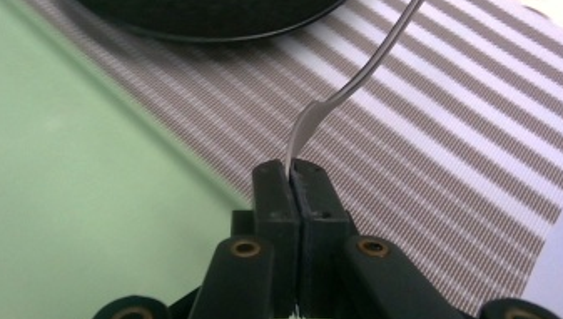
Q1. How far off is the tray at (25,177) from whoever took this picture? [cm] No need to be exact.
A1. 16 cm.

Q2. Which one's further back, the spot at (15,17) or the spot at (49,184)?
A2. The spot at (15,17).

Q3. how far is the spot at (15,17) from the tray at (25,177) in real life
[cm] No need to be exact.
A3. 10 cm.

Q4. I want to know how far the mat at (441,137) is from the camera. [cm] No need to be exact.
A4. 20 cm.

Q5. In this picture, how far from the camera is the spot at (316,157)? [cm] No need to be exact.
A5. 19 cm.

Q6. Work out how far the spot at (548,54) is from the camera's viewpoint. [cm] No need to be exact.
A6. 24 cm.

